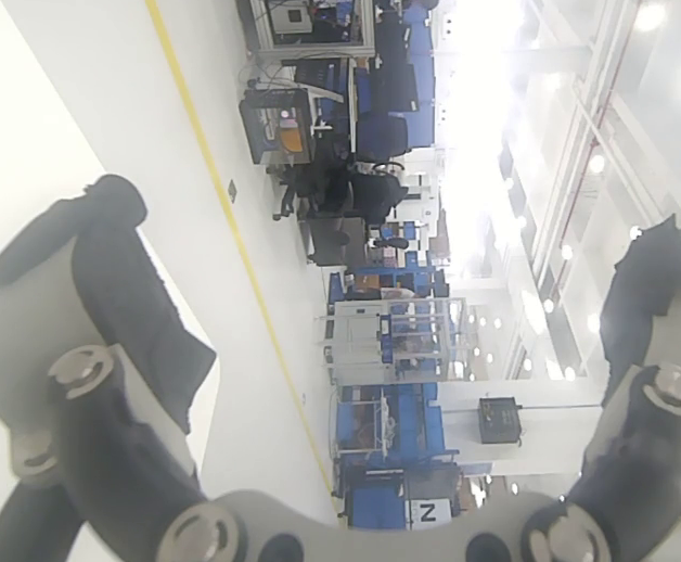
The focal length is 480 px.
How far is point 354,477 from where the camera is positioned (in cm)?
679.3

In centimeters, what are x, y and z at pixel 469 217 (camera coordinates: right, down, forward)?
(219.4, -109.6, 773.4)

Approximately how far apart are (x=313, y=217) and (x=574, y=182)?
5302 mm

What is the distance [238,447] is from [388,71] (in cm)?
278.5

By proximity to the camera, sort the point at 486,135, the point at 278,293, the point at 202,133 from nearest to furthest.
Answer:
the point at 202,133
the point at 278,293
the point at 486,135

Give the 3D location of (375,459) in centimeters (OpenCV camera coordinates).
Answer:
(53.6, 222.4, 660.6)

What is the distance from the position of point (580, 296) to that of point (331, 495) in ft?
16.078

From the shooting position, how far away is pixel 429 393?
6.669 metres

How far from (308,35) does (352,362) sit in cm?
433.9

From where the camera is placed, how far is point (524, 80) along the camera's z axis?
23.946ft

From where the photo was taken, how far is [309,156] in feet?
11.980

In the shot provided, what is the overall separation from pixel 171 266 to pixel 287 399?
2.527 meters

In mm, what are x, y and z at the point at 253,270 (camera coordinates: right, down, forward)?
(-577, -108, 3521)

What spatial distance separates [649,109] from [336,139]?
5.134 metres

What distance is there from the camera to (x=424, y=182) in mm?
5271

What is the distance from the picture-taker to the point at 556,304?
8.153 metres

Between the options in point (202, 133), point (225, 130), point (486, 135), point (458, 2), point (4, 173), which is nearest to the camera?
point (4, 173)

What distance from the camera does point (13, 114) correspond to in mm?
458

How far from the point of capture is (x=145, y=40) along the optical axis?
79.95 inches

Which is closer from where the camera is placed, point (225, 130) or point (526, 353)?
point (225, 130)

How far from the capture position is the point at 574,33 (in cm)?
674.2

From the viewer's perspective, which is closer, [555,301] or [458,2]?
[458,2]

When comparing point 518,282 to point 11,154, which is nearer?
point 11,154
